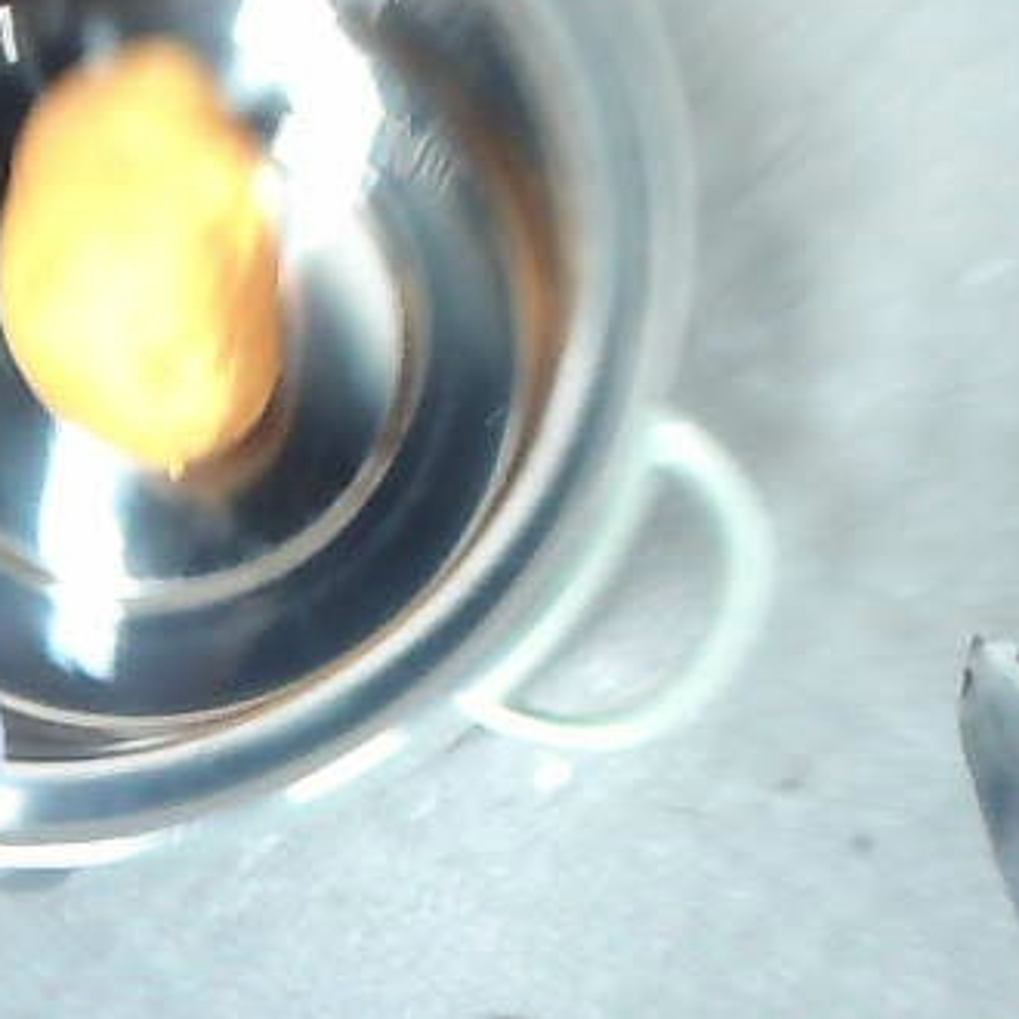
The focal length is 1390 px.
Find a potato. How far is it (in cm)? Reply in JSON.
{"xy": [143, 257], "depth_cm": 29.8}
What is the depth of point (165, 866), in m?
0.376
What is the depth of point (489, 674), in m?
0.264
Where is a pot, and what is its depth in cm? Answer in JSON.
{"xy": [622, 131], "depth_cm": 28.1}
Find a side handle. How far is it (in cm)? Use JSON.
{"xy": [683, 597], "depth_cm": 39.2}
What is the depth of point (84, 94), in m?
0.311
